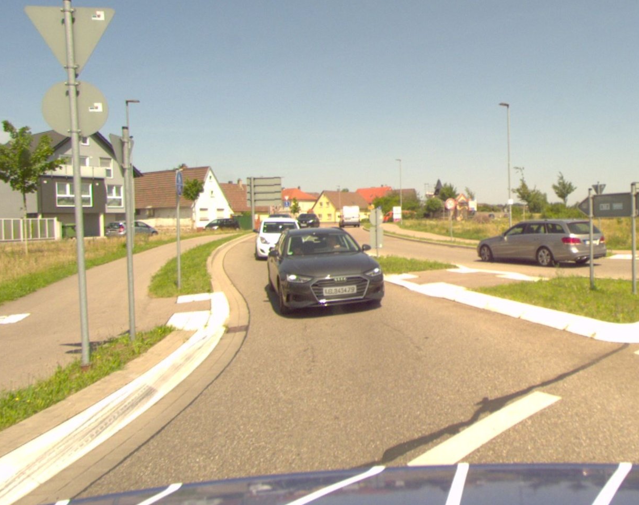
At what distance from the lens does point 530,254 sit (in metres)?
13.9

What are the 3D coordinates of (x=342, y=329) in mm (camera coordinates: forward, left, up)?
(7920, -451, -1222)

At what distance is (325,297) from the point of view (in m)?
8.22

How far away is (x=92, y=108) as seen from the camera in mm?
5820

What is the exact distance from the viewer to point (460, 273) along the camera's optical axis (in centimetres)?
1352

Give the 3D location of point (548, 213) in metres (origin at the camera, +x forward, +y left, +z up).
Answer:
(53.94, -28.09, 4.67)

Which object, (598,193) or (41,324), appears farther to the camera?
(598,193)

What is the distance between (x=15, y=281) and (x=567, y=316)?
16.0 m

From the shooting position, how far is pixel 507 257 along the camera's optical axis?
14900 millimetres

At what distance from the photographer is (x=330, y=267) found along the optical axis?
886cm

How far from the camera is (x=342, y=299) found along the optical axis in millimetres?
8272

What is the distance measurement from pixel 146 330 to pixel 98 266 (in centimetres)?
1386

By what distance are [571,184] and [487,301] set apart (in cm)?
5886

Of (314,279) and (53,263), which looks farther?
(53,263)

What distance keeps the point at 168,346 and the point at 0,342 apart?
360cm

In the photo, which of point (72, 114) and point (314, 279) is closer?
point (72, 114)

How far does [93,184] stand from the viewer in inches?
2089

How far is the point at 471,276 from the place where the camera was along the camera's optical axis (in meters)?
12.7

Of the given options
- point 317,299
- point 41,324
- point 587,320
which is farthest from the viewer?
point 41,324

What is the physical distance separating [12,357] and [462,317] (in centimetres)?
638

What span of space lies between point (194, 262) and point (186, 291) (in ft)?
22.9

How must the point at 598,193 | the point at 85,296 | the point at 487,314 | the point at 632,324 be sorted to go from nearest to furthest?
the point at 632,324 < the point at 487,314 < the point at 85,296 < the point at 598,193

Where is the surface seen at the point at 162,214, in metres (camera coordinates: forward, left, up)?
(62.73, 16.54, 4.50)
